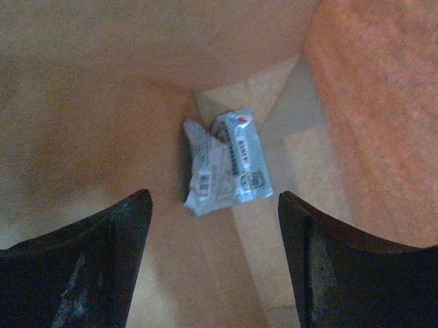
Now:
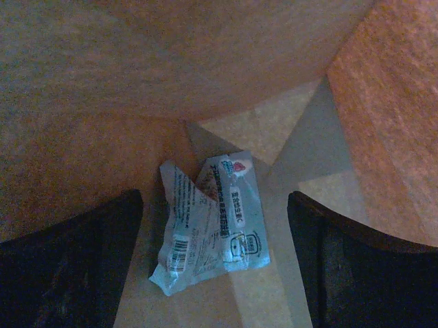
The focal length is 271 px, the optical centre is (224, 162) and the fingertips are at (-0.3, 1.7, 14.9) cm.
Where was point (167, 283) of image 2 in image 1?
[197, 205]
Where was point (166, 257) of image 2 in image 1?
[195, 186]
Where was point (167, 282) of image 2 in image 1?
[198, 204]
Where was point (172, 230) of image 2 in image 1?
[197, 167]
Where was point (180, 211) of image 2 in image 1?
[202, 153]
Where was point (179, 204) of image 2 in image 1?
[200, 148]
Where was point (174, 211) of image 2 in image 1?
[197, 153]
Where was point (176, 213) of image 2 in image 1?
[198, 155]
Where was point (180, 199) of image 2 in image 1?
[200, 145]
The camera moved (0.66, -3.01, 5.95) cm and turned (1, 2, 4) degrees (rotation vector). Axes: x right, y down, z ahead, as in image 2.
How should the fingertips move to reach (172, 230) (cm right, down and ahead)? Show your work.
Match in image 1: (197, 167)
Lens distortion: small
With the camera's turn undone = (197, 167) rotated by (-1, -2, -4) degrees = (188, 174)
Disparity in y = 174 - 230 = -56 px
Pixels from centre = 174 - 162 = 12 px
Depth = (focal length * move down - pixels from centre * move ahead) / disparity = (271 * (-3.01) - 12 * 5.95) / (-56) = (-815.71 - 71.4) / (-56) = -887.11 / (-56) = 15.8 cm
Right of the camera = (x - centre x) * depth / focal length = (172 - 224) * 15.8 / 271 = -3.0 cm
Down from the camera = (y - centre y) * depth / focal length = (230 - 162) * 15.8 / 271 = 4.0 cm
From the fingertips = (right, down, depth) - fingertips = (-3.0, 4.0, 15.8) - (-0.3, 1.7, 14.9) = (-2.7, 2.3, 0.9) cm
Is that point where the fingertips would close? no
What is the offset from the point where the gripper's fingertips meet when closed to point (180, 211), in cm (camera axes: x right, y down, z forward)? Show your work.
Match in image 1: (202, 153)
Lens distortion: small
With the camera's turn undone = (202, 153) rotated by (-1, -2, -4) degrees = (192, 160)
Disparity in y = 160 - 211 = -51 px
Pixels from centre = 160 - 162 = -2 px
Depth = (focal length * move down - pixels from centre * move ahead) / disparity = (271 * (-3.01) - (-2) * 5.95) / (-51) = (-815.71 - (-11.9)) / (-51) = -803.81 / (-51) = 15.8 cm
Right of the camera = (x - centre x) * depth / focal length = (180 - 224) * 15.8 / 271 = -2.6 cm
Down from the camera = (y - centre y) * depth / focal length = (211 - 162) * 15.8 / 271 = 2.9 cm
From the fingertips = (right, down, depth) - fingertips = (-2.6, 2.9, 15.8) - (-0.3, 1.7, 14.9) = (-2.3, 1.2, 0.9) cm
Is that point where the fingertips would close? maybe
